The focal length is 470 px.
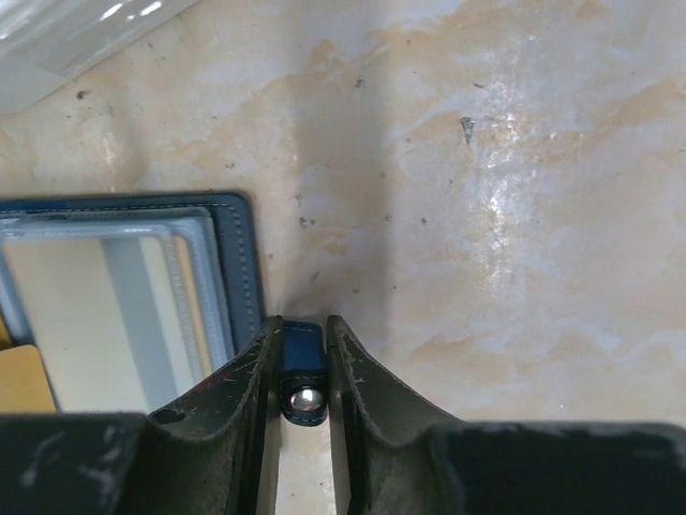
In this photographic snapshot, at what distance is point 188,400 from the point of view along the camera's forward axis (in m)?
0.080

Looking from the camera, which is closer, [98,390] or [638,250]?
[638,250]

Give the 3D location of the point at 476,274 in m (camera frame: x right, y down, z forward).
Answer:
(0.040, 0.005, 0.140)

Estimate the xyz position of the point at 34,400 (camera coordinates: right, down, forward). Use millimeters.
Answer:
(-106, 49, 152)

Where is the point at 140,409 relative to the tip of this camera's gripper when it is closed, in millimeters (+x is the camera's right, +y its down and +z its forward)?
(-59, 32, 10)

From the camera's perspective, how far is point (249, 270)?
5.50 inches

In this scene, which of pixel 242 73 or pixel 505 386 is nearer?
pixel 242 73

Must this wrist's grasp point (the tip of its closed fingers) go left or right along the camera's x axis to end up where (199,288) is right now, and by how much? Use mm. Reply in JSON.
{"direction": "left", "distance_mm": 32}

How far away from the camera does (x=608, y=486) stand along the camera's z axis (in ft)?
0.103

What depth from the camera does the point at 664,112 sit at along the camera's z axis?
119 millimetres

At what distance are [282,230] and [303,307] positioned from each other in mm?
27

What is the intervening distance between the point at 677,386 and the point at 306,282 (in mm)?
122

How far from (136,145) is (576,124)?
0.121 metres

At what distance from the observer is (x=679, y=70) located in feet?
0.378

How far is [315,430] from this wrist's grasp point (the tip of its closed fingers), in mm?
48

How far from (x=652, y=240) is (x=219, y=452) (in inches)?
5.19

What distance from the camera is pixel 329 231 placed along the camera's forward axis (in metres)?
0.139

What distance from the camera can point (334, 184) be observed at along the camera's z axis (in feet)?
0.437

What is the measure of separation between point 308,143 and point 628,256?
96 mm

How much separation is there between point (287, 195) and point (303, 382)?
0.053m

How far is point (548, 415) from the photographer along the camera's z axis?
0.520ft

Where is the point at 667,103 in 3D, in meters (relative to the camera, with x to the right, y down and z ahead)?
(0.080, -0.038, 0.118)

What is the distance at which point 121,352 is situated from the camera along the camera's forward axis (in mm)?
149

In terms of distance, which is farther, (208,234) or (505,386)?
(505,386)

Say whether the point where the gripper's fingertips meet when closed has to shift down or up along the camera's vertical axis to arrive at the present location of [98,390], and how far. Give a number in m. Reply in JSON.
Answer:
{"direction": "down", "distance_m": 0.025}
